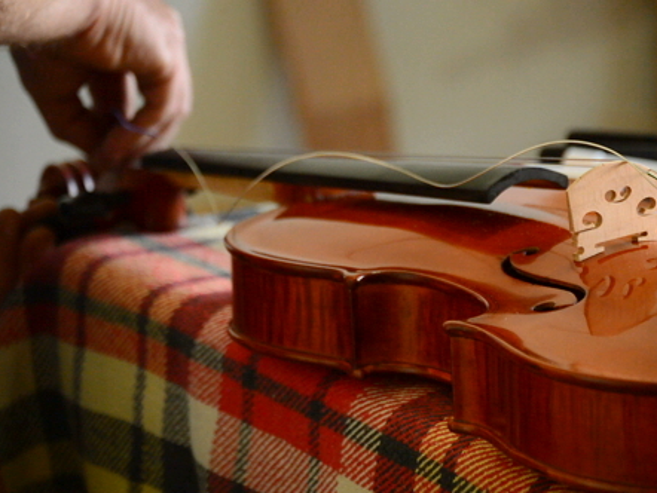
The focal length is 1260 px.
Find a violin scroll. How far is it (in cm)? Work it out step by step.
Location: (110, 199)
Edges: (37, 192), (185, 207)
Apparent size = √((185 - 37)² + (207 - 192)²) = 149 px
Physical size ≈ 9.4 cm
Distance = focal length × physical size / apparent size = 1260 × 9.4 / 149 = 79.5 cm
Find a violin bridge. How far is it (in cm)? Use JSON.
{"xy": [613, 208], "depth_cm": 54.0}
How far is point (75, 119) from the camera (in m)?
0.80
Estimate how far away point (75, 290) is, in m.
0.74
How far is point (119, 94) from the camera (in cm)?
80.3
